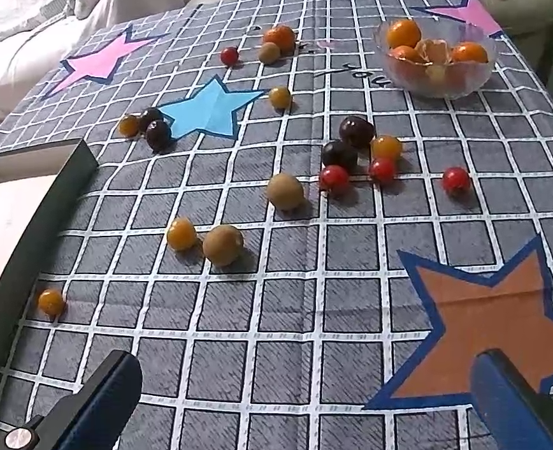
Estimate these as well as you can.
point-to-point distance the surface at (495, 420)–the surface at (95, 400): 0.10 m.
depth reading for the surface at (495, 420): 0.08 m.
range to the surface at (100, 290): 0.27 m.
